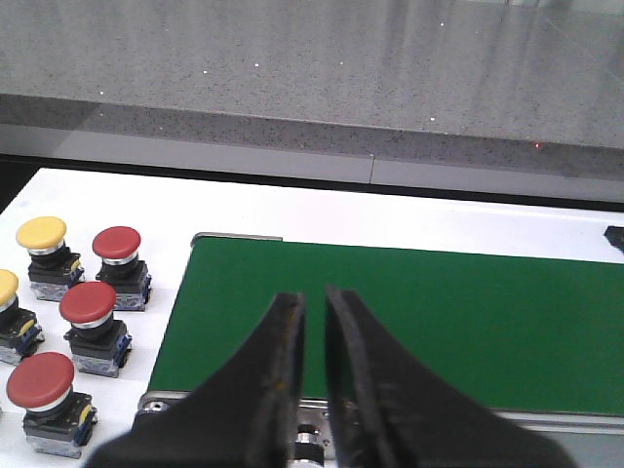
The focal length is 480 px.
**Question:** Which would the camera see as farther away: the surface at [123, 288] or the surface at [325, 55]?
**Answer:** The surface at [325, 55]

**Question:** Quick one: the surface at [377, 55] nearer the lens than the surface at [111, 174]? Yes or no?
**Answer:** No

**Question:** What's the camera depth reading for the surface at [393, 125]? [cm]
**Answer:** ~55.7 cm

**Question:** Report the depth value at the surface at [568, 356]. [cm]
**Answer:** ~34.8 cm

